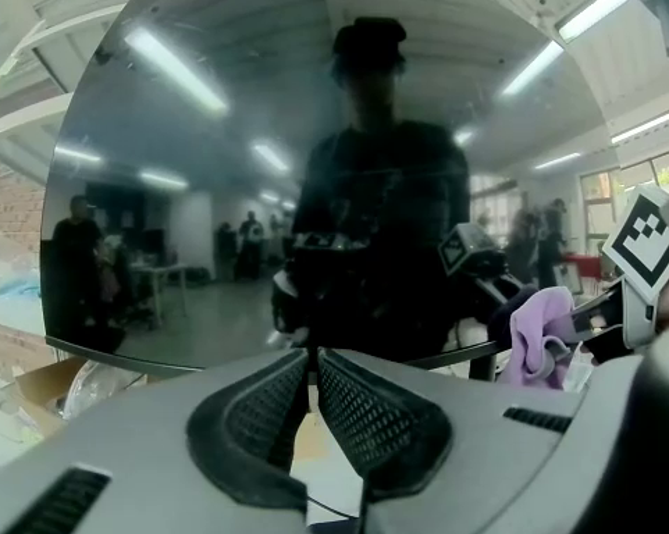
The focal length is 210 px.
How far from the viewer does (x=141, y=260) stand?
0.153 m

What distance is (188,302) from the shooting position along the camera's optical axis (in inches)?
6.59

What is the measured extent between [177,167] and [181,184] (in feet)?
0.062

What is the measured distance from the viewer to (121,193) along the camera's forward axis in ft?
0.463

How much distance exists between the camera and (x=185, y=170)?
0.154m

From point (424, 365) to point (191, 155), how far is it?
11.78 inches

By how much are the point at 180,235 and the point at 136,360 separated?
14.7cm

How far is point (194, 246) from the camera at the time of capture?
0.533 feet

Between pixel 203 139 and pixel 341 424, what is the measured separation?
243 mm

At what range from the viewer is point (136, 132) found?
0.452ft

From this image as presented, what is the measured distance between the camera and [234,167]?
163 millimetres

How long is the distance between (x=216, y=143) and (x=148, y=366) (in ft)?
0.779

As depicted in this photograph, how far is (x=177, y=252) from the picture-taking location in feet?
0.525

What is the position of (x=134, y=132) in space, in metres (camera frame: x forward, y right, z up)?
(0.137, -0.211, 0.140)

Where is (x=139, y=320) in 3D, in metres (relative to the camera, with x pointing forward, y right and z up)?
(0.158, -0.192, -0.059)

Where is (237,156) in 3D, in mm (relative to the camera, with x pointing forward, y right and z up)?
(162, -88, 100)

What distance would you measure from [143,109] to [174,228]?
147 millimetres

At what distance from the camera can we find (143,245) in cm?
15.2
